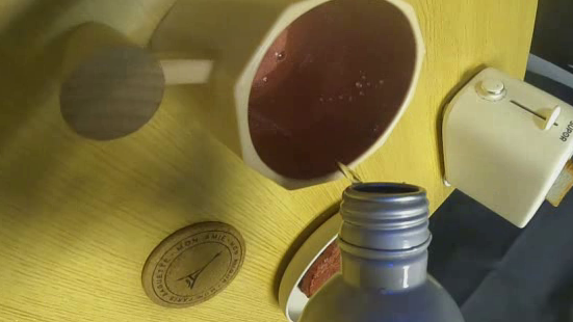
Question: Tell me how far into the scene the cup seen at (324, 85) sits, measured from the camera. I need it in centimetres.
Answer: The camera is 17.6 cm from the cup seen at (324, 85).

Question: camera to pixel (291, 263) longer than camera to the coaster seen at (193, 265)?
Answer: Yes

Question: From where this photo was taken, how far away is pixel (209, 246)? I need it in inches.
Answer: Pixel (209, 246) sits about 10.3 in away.

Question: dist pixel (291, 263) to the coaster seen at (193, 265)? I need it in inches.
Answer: Approximately 4.5 in.

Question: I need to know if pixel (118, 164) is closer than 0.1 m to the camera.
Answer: No

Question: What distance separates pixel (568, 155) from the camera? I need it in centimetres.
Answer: Its depth is about 29.6 cm.

